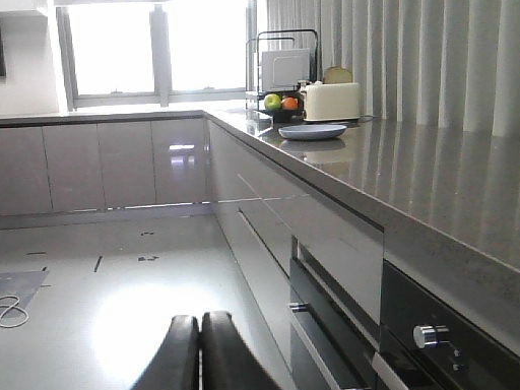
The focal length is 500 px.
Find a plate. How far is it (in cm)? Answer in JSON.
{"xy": [306, 131], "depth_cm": 159.2}
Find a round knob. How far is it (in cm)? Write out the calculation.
Pixel: (428, 336)
Opposite edges: (414, 338), (446, 334)
Apparent size = sqrt((446 - 414)**2 + (338 - 334)**2) = 32 px
Physical size ~ 4.3 cm
Depth = focal length * physical size / apparent size = 500 * 4.3 / 32 = 67.2 cm
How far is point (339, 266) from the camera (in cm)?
105.3
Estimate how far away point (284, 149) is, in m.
1.455
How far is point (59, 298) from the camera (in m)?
2.564
